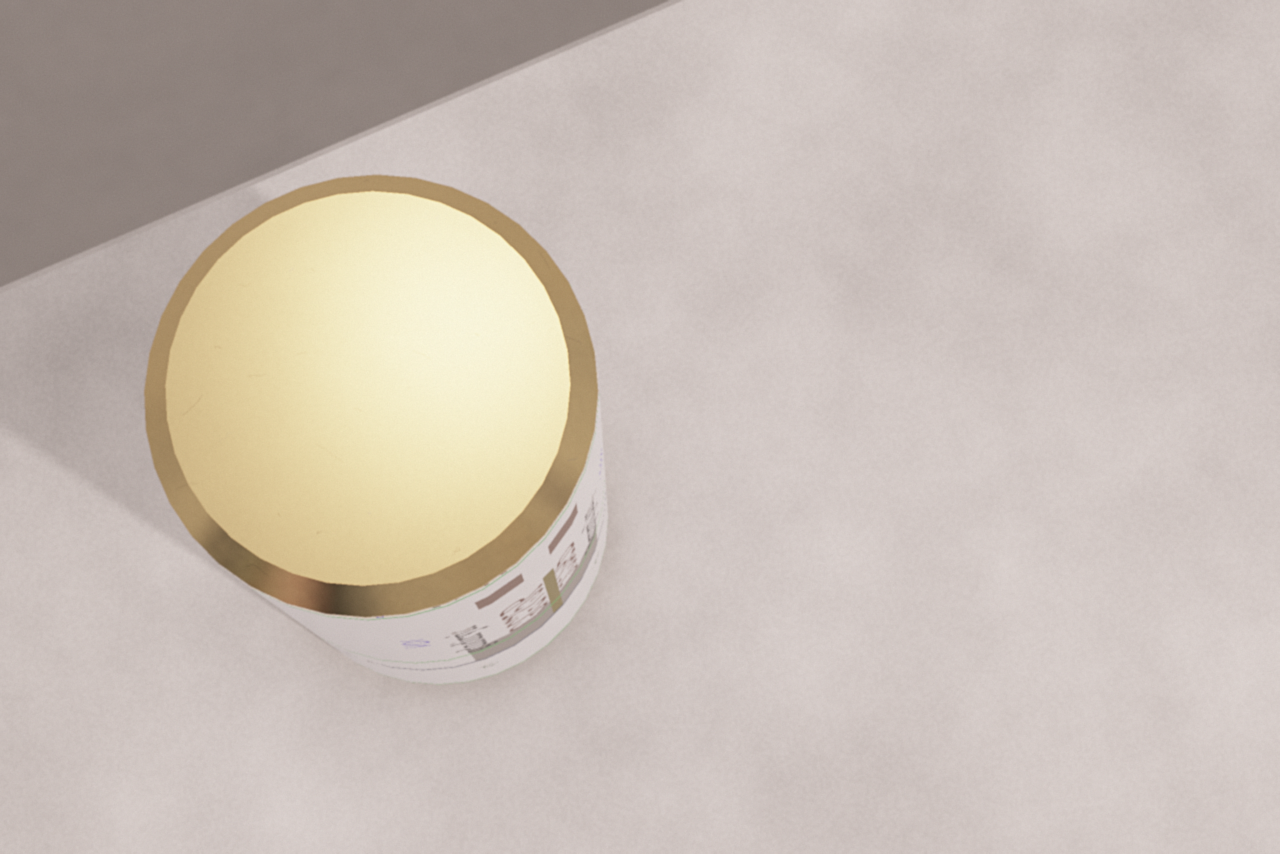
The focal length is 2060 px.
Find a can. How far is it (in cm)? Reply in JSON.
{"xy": [387, 424], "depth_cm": 29.5}
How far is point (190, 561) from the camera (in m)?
0.41
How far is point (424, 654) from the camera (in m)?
0.35
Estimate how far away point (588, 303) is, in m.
0.42
